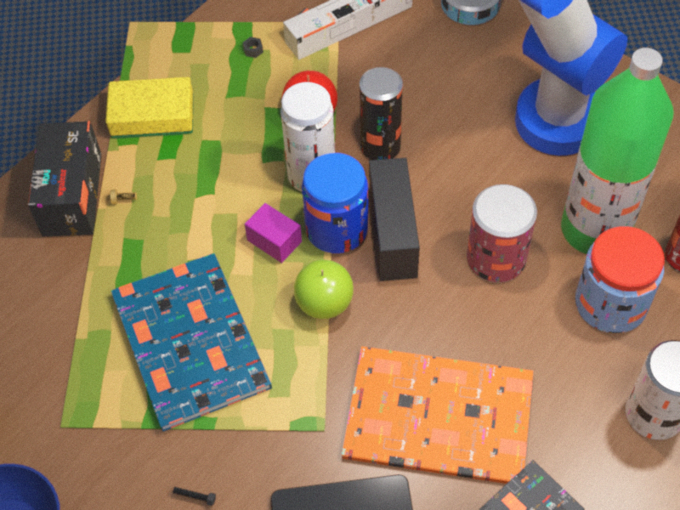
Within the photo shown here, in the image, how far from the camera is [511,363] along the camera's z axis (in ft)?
4.277

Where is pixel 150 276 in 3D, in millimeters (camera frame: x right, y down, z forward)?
(-233, 27, 1362)

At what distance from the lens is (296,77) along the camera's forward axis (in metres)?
1.459

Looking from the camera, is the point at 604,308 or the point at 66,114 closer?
the point at 604,308

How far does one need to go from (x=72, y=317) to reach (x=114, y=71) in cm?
123.4

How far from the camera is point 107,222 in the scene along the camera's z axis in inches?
56.00

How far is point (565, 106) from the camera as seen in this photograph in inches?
55.58

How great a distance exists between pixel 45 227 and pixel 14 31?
4.280 feet

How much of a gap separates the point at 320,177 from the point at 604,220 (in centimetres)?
33.9

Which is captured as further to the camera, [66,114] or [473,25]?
[66,114]

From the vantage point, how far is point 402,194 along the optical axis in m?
1.349

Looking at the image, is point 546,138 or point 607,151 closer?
point 607,151

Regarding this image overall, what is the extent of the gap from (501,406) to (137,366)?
1.400 feet

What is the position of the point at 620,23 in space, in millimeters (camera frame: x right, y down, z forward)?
(635, -523, 2511)

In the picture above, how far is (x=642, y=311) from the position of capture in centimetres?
128.4

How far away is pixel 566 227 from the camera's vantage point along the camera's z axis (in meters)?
1.378

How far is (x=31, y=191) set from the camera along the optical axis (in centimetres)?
136.3
